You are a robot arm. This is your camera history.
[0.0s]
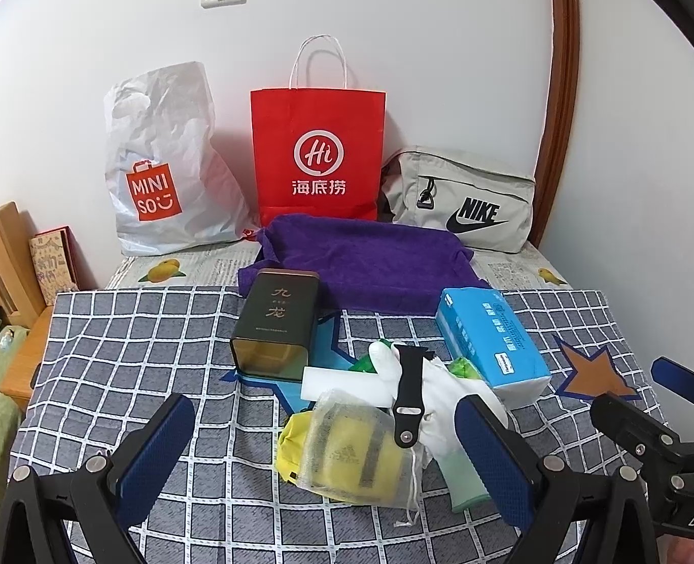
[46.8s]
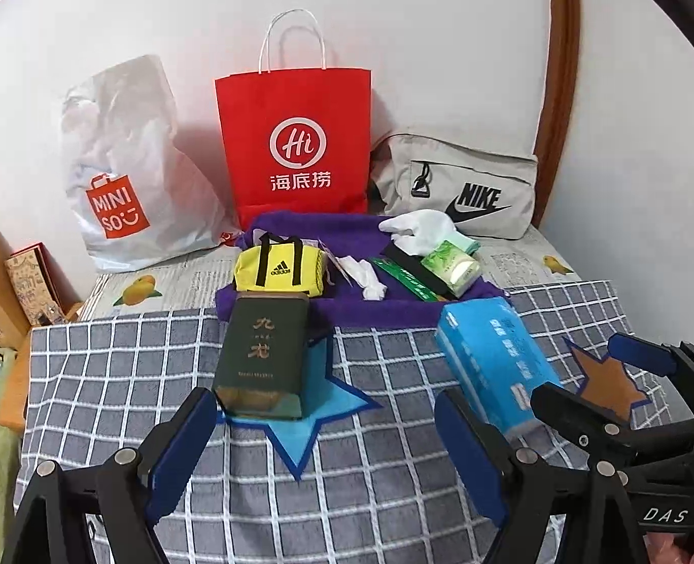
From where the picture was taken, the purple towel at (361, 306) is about 35.4 centimeters away.
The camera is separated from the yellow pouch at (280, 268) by 38.0 centimeters.
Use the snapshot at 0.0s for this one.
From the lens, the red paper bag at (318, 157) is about 51.7 centimeters away.
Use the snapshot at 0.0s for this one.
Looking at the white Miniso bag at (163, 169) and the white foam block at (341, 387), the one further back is the white Miniso bag.
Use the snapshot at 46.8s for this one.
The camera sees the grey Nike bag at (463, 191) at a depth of 50.8 centimeters.
